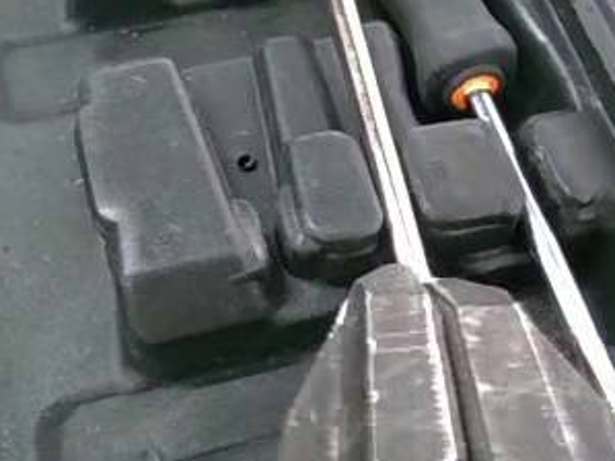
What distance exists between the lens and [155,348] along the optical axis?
120 millimetres

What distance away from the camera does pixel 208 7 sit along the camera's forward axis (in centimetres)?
16.7

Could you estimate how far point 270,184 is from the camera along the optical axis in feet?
0.452

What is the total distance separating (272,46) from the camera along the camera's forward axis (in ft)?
0.478

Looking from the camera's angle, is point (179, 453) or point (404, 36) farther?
point (404, 36)

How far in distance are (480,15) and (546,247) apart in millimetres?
45

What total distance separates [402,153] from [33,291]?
63mm

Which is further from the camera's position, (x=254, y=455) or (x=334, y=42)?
(x=334, y=42)

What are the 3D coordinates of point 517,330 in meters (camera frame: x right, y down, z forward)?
(0.021, 0.010, 0.080)

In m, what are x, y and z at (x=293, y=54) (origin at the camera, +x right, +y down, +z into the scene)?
(-0.002, -0.030, 0.145)

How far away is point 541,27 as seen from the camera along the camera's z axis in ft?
0.477

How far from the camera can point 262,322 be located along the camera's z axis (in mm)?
122

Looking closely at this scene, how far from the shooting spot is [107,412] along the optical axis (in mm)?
126

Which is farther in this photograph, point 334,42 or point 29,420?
point 334,42

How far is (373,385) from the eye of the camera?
7.3 cm

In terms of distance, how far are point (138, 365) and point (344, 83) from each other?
5.7 cm

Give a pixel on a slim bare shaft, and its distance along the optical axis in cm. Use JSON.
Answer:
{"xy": [358, 73], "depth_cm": 14.1}
